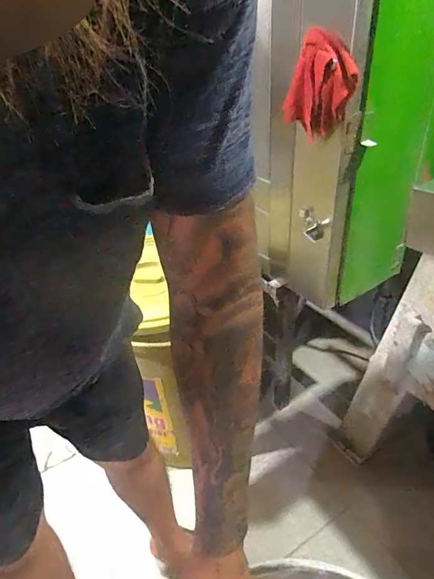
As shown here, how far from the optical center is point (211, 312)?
0.337 m

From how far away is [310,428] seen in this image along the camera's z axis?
135.5 cm

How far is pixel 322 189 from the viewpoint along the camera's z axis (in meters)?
0.824

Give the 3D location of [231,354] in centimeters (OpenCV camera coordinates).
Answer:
(1.2, 5.7, 35.1)

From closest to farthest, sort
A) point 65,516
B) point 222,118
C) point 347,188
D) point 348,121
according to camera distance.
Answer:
point 222,118
point 348,121
point 347,188
point 65,516

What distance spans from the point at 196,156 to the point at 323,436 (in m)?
1.248

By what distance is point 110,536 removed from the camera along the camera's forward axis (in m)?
1.021

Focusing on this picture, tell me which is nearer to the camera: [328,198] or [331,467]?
[328,198]

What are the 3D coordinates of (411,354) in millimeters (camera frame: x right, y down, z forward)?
(433, 143, 887)

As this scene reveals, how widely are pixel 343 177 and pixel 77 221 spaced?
24.78 inches

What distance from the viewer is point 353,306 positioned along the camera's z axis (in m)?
1.625

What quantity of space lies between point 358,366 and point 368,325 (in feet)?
0.571

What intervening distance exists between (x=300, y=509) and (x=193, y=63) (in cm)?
110.9

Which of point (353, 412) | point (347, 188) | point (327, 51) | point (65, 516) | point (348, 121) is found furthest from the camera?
point (353, 412)

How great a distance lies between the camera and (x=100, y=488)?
3.577 ft

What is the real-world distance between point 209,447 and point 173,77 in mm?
291

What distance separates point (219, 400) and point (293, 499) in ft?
2.934

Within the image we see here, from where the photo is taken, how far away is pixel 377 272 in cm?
106.4

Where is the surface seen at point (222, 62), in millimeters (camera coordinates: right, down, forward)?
(3, -146, 256)

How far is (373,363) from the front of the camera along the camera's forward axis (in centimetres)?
102.8

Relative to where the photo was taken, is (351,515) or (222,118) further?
(351,515)

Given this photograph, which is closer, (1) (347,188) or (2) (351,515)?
(1) (347,188)

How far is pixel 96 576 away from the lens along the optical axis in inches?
37.06
